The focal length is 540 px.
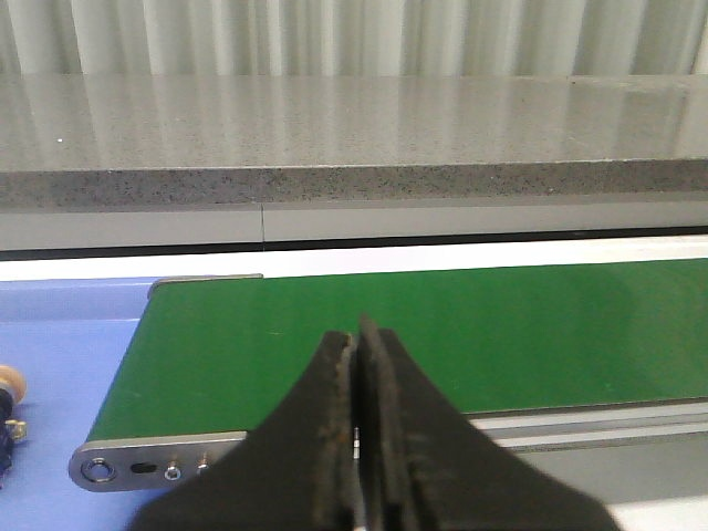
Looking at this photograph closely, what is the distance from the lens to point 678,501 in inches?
12.54

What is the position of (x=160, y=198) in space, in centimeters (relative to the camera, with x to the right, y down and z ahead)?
(-19.7, -4.3, 55.3)

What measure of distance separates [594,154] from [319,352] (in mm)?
573

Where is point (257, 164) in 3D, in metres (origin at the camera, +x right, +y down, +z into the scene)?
(-0.100, -0.079, 0.557)

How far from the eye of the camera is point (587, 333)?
13.36 inches

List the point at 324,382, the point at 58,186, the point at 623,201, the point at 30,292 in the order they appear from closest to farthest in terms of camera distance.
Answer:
1. the point at 324,382
2. the point at 30,292
3. the point at 58,186
4. the point at 623,201

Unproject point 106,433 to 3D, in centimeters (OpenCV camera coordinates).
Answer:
(-11.9, 9.2, 26.2)

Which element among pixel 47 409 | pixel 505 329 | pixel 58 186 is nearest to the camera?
pixel 505 329

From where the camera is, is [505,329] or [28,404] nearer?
[505,329]

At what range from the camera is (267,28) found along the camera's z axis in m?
1.02

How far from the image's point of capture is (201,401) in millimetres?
284

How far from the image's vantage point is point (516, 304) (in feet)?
1.22

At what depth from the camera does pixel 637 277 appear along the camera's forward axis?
0.40m

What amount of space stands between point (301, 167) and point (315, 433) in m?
0.49

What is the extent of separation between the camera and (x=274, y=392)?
290 millimetres

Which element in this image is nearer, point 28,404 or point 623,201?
point 28,404

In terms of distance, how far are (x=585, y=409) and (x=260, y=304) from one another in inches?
8.14

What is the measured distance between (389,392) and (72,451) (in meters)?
0.33

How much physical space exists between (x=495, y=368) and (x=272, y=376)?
126mm

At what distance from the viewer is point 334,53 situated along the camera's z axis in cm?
103.8

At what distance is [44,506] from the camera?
302 millimetres

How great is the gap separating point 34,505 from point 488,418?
254mm
